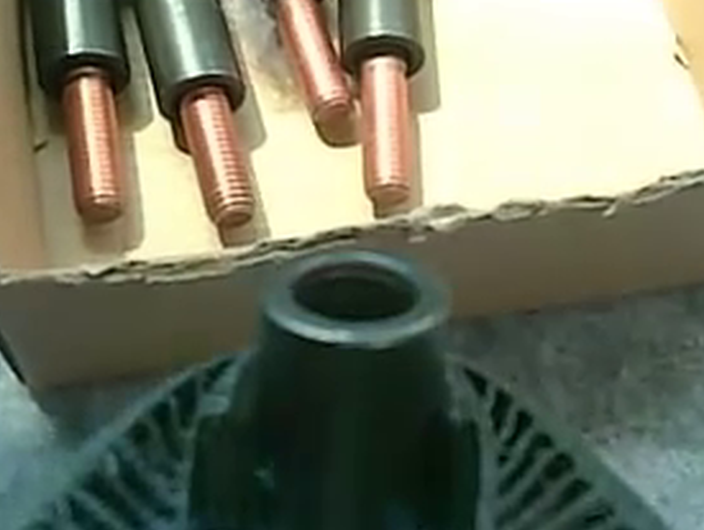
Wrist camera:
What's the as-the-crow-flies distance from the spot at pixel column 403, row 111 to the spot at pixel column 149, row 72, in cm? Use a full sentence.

The distance separating the spot at pixel column 403, row 111 and the spot at pixel column 149, row 72 is roughly 5.2 cm.

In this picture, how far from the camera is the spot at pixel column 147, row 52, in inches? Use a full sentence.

The spot at pixel column 147, row 52 appears at a camera distance of 9.2 in.

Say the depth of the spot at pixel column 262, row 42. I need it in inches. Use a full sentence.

The z-distance from the camera to the spot at pixel column 262, row 42 is 9.8 in.

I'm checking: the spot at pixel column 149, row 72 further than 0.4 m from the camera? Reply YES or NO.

NO

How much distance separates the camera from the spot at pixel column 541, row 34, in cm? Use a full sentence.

From the viewpoint of this photo, the spot at pixel column 541, row 34 is 25.7 cm away.

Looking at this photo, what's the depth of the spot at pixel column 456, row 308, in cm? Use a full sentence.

The spot at pixel column 456, row 308 sits 21.6 cm from the camera.

